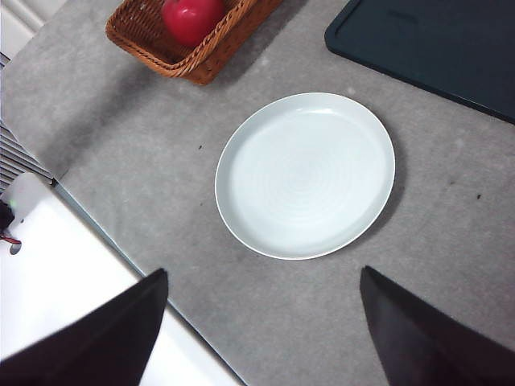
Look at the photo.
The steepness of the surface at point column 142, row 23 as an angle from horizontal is 72°.
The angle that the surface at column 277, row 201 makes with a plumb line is 89°.
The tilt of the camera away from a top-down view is 31°.
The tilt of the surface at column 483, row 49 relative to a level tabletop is 1°.
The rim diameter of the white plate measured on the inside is 0.18 m.
